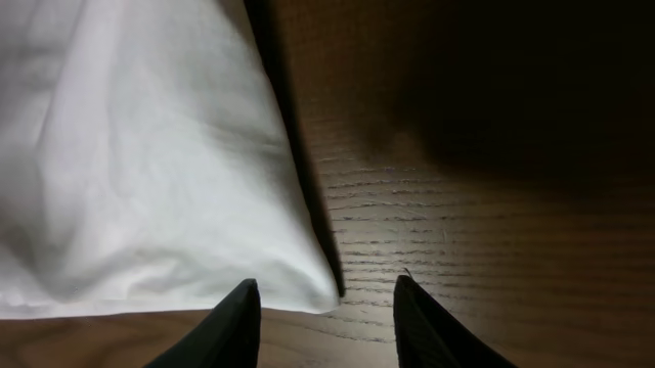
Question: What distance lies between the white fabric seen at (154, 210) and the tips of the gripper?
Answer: 12.7cm

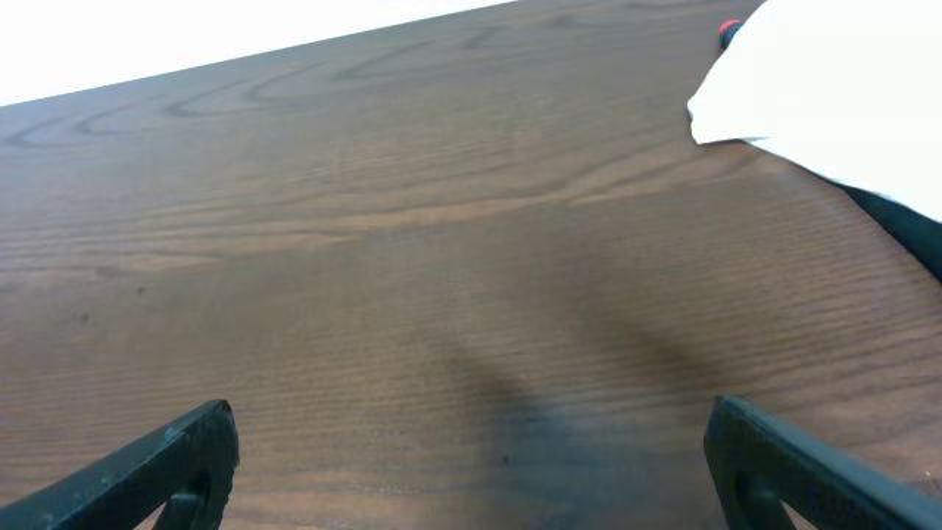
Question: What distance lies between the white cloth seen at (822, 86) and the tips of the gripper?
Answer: 37.0cm

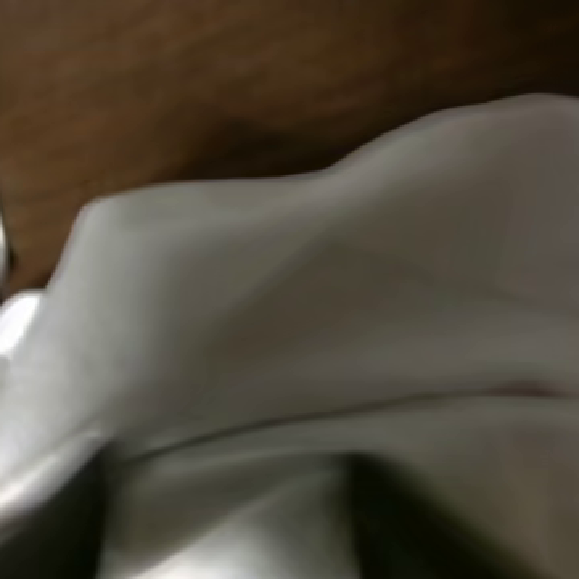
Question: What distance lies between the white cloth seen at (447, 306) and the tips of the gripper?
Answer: 5.2cm

